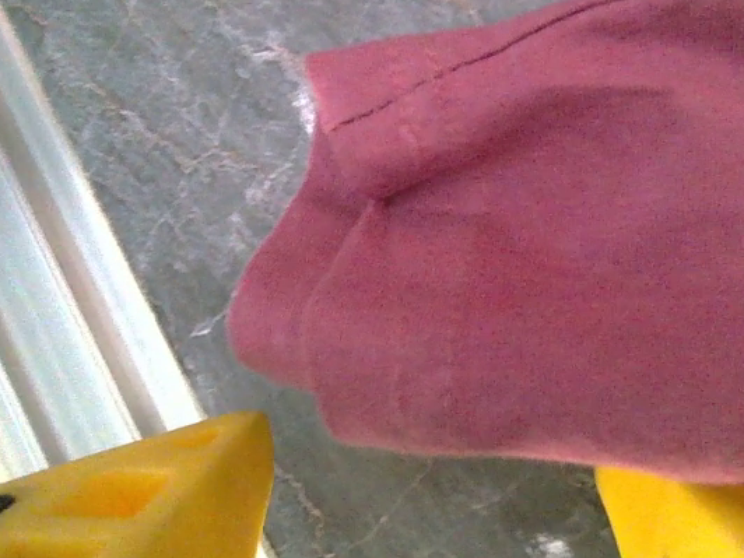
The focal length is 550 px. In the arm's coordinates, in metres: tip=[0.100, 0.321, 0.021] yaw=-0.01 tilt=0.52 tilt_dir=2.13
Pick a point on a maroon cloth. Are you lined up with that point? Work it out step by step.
Maroon cloth: pixel (578, 234)
Where the gripper would land: (449, 421)
Error right in the image ~ 0.024 m
Error up in the image ~ 0.035 m
Image right, in the arm's axes = (cos(yaw), sin(yaw)) = (cos(-0.01), sin(-0.01)) = (1.000, -0.010)
Image up, in the arm's axes = (-sin(yaw), cos(yaw)) = (0.010, 1.000)
Move = error right * image right + error up * image up = 0.024 * (1.000, -0.010) + 0.035 * (0.010, 1.000) = (0.024, 0.035) m
Target = tip + move = (0.100, 0.321) + (0.024, 0.035) = (0.124, 0.356) m
Distance to move = sqrt(0.024**2 + 0.035**2) = 0.042 m
Lined up (within 0.02 m)? 0.042 >= 0.02, so no
